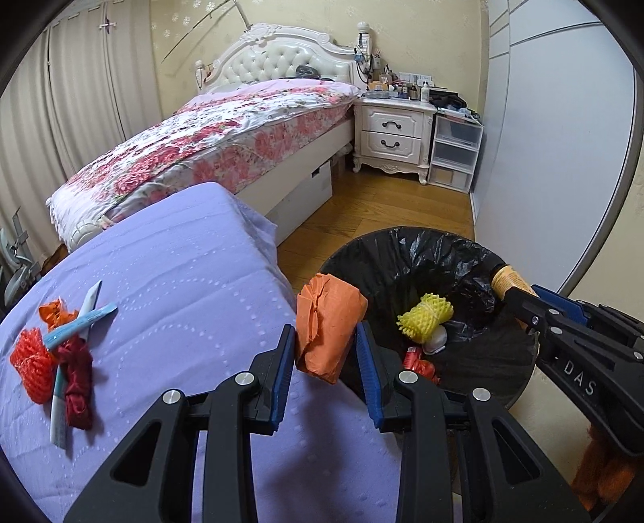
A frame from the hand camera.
In camera coordinates, the floral cover seen at (229, 138) has a depth of 0.654 m.
Seen from the camera, the white nightstand seen at (392, 129) lies at a depth of 1.385 m.
From the image, the width of the orange wrapper seen at (332, 305) is estimated at 0.029 m.
In terms of distance to the camera, between the bin seen at (394, 266) and the orange wrapper seen at (332, 305) the larger belongs to the bin.
